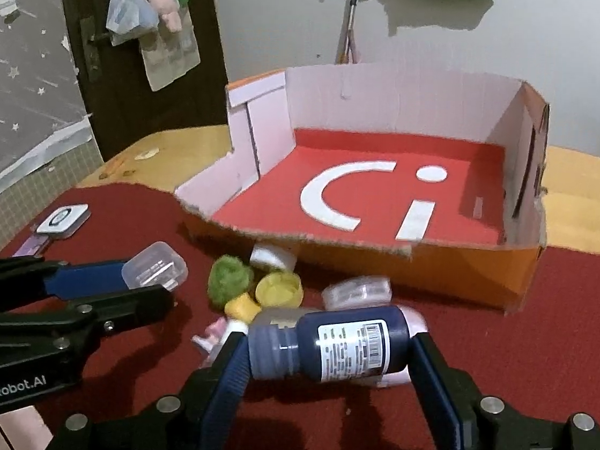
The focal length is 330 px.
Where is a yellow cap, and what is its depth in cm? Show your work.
Location: (279, 287)
Opposite edges: (255, 289), (303, 289)
Size in pixels = 303 - 255 = 48 px
Physical size: about 2.9 cm
Distance = focal length * physical size / size in pixels = 330 * 2.9 / 48 = 19.9 cm
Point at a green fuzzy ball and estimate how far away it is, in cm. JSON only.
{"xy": [229, 281], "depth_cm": 20.1}
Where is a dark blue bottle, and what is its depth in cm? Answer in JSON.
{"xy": [330, 349], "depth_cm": 10.8}
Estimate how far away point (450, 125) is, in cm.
30.5
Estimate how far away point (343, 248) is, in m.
0.185
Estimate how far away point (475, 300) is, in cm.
19.1
